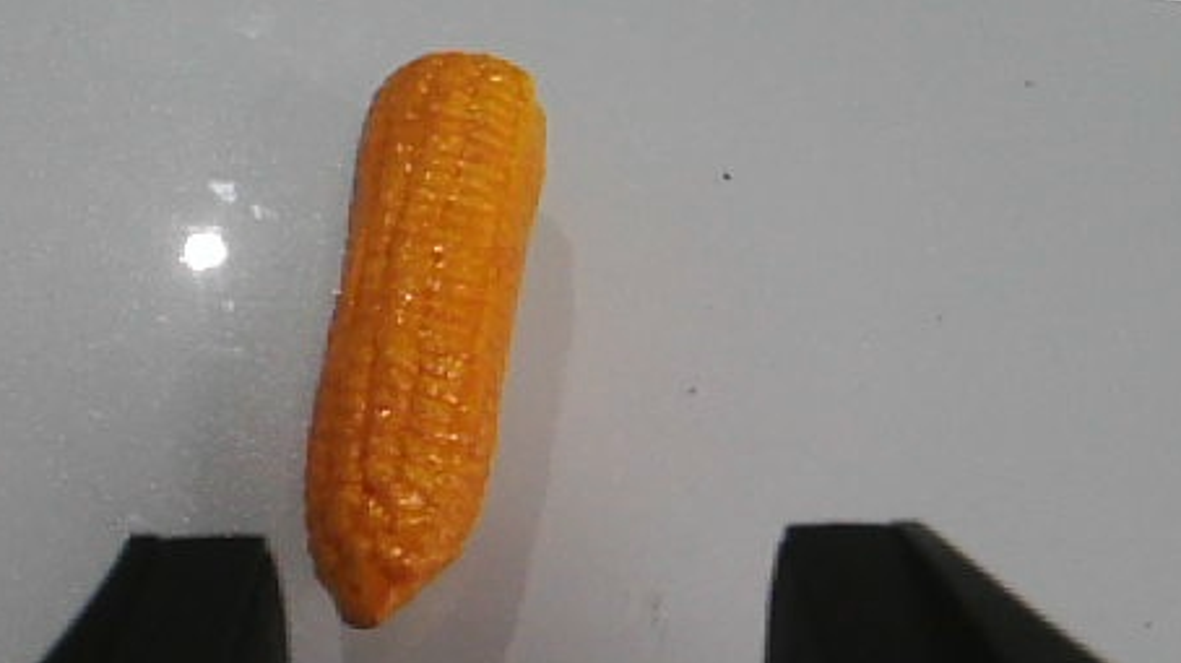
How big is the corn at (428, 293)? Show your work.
Actual span ≈ 13.1 cm
Opposite edges: (370, 625), (470, 54)
Span in the image = sqrt((470 - 370)^2 + (625 - 54)^2) = 580 px
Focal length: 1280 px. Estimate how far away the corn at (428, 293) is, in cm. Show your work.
Distance from the camera = focal length * actual span / span in the image = 1280 * 13.1 / 580 = 28.9 cm
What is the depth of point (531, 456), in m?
0.296
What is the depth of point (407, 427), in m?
0.257
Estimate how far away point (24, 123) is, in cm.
33.7
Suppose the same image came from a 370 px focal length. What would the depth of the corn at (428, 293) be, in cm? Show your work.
Distance from the camera = focal length * actual span / span in the image = 370 * 13.1 / 580 = 8.4 cm
